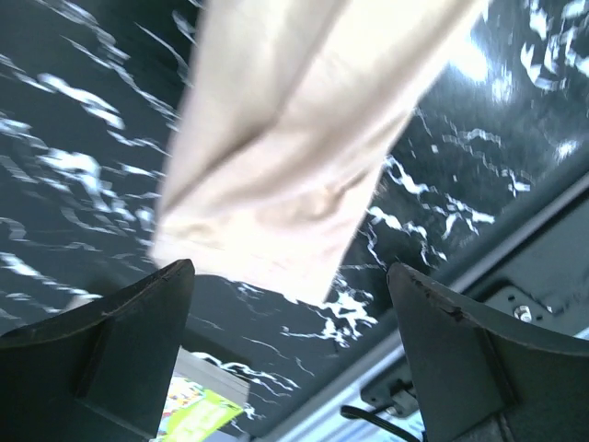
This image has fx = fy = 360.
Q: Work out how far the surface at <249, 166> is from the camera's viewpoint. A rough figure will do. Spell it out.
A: Eleven inches
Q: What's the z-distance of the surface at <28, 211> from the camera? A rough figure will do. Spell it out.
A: Eleven inches
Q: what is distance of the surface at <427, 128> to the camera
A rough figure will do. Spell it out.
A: Ten inches
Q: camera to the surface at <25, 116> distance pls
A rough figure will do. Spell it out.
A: Ten inches
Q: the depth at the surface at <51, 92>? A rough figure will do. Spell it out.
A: Ten inches
